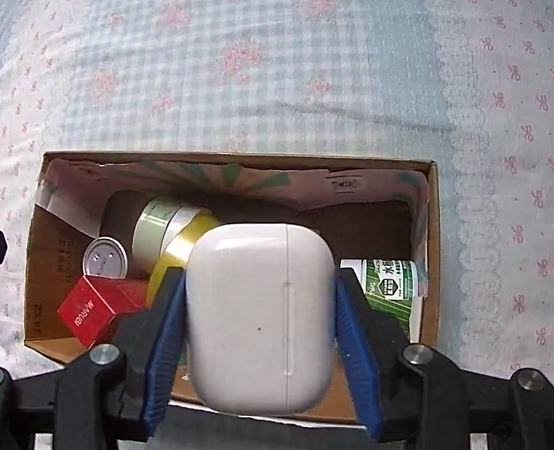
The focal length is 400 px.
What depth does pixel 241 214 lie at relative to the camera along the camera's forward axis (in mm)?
348

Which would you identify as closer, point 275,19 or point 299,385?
point 299,385

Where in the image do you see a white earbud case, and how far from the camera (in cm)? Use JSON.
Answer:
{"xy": [260, 317], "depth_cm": 10.2}

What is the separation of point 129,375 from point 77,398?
1.3cm

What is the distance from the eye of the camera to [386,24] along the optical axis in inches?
13.48

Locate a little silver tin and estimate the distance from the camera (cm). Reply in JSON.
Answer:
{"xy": [106, 259], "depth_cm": 33.2}

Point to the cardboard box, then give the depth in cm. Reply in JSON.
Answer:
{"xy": [433, 250], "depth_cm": 22.4}

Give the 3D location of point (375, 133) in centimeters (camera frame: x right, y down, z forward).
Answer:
(8.8, -8.0, 33.4)

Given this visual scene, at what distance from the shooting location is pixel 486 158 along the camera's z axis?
0.310 meters

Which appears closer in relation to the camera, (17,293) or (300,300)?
(300,300)

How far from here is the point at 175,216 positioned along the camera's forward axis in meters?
0.300

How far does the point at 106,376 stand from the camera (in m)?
0.069

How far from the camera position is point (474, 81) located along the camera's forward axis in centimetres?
31.6

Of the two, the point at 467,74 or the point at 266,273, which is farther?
the point at 467,74

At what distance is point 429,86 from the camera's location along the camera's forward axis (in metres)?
0.326

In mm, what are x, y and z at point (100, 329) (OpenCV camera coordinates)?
(-123, 77, 253)

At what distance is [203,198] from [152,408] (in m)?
0.301

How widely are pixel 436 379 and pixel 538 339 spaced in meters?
0.299

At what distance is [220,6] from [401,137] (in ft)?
0.809

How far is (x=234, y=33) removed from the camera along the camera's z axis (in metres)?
0.377

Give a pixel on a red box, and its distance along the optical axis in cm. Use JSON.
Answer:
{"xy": [96, 311], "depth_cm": 25.6}
